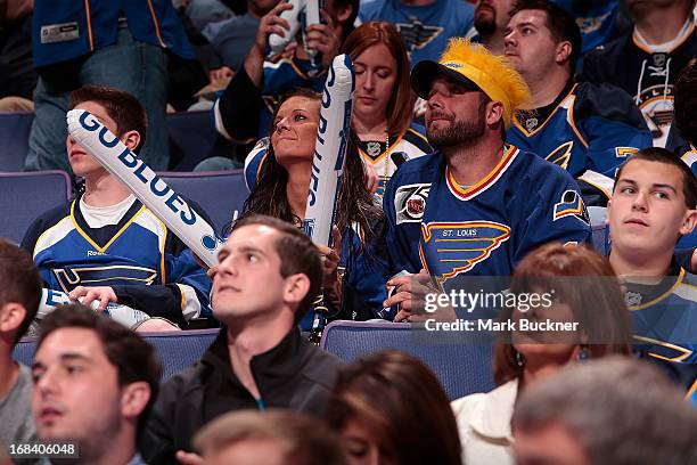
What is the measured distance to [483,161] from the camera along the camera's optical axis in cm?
579

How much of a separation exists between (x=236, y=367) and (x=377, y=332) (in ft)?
2.07

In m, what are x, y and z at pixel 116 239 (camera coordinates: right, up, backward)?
(-0.68, -0.02, -5.89)

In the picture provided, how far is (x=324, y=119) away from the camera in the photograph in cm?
545

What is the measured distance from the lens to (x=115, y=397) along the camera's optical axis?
3820 millimetres

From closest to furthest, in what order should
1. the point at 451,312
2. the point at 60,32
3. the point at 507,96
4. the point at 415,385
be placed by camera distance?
the point at 415,385
the point at 451,312
the point at 507,96
the point at 60,32

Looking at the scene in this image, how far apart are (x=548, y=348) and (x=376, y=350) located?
0.78 metres

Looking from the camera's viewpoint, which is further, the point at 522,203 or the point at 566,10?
the point at 566,10

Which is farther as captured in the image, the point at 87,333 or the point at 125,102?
the point at 125,102

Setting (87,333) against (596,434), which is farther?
(87,333)

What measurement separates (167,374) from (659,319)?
1.20m

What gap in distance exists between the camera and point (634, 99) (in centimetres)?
743

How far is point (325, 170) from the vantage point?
550cm

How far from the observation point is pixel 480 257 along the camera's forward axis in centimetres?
558

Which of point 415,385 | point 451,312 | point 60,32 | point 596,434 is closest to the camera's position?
point 596,434

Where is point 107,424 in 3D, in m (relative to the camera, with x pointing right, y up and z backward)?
(-0.46, -0.36, -3.78)

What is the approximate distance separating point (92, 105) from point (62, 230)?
512mm

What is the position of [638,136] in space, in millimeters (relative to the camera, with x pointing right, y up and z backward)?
(976, 324, -6731)

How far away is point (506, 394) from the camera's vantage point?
410 cm

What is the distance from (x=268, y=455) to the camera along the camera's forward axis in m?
2.84

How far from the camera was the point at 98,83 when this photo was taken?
7.24 metres

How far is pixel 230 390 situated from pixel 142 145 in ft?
9.09

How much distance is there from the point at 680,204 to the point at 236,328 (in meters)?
1.33
